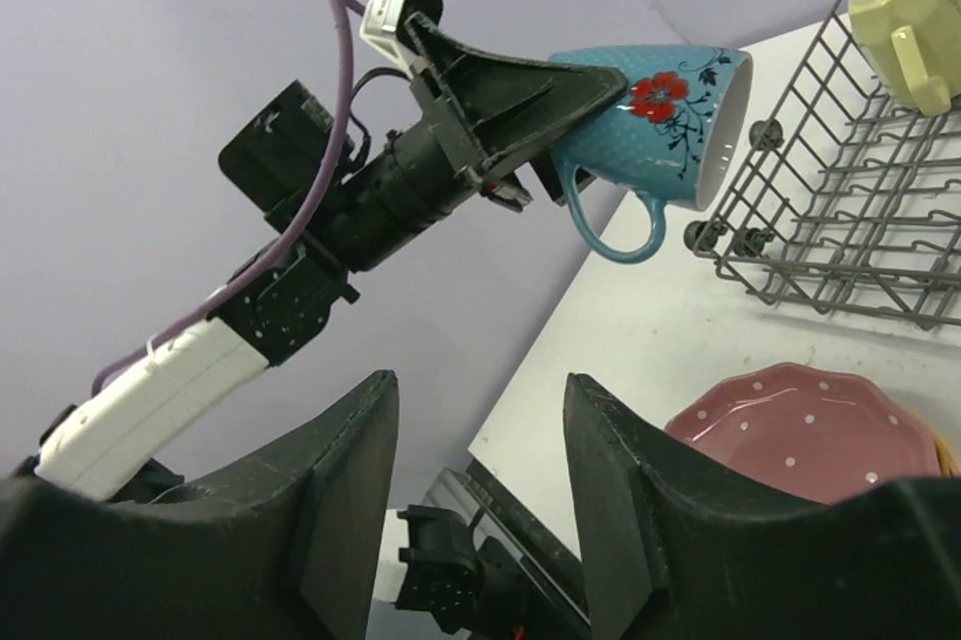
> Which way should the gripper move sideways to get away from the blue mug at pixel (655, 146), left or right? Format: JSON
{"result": "left"}
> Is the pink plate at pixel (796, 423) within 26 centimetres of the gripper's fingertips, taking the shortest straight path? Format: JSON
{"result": false}
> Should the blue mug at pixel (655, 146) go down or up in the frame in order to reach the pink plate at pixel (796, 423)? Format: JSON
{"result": "down"}
